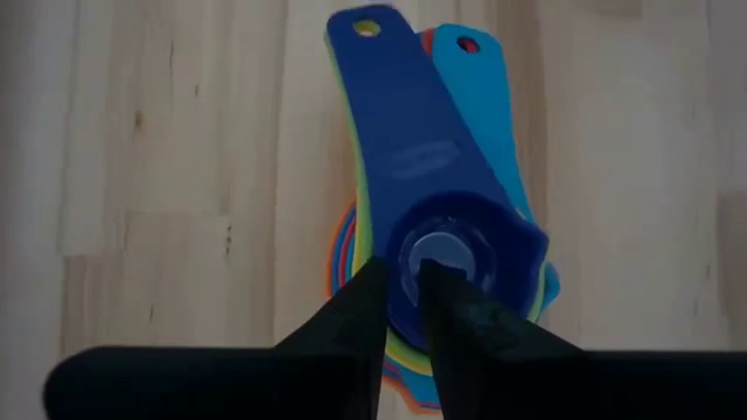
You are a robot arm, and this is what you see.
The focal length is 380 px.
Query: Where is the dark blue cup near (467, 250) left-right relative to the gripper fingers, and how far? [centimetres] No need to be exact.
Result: right by 2
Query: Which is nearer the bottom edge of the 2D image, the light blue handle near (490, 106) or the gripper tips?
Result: the gripper tips
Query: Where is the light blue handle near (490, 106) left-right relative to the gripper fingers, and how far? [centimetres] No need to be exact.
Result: right by 3
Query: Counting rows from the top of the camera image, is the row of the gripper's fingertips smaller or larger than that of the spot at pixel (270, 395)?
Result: smaller
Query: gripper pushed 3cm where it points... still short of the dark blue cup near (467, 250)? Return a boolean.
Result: false
